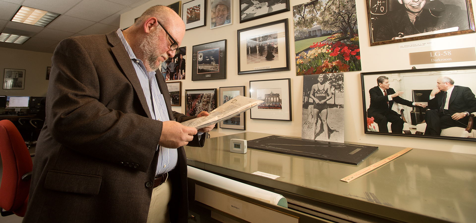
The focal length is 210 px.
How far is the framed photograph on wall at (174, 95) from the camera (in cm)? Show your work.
Edge pixels: (174, 81), (174, 105)
Real span ≈ 33.4 cm
Span in the image = 105 − 81 = 24 px
Distance from the camera = focal length × real span / span in the image = 210 × 33.4 / 24 = 292.2 cm
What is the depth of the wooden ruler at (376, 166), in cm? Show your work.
Edge pixels: (343, 181), (412, 148)
Real span ≈ 35.0 cm
Span in the image = √((412 − 343)² + (181 − 148)²) = 76 px
Distance from the camera = focal length × real span / span in the image = 210 × 35.0 / 76 = 96.7 cm
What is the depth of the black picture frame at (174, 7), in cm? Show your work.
Edge pixels: (179, 0), (179, 16)
Real span ≈ 20.9 cm
Span in the image = 16 − 0 = 16 px
Distance from the camera = focal length × real span / span in the image = 210 × 20.9 / 16 = 274.3 cm
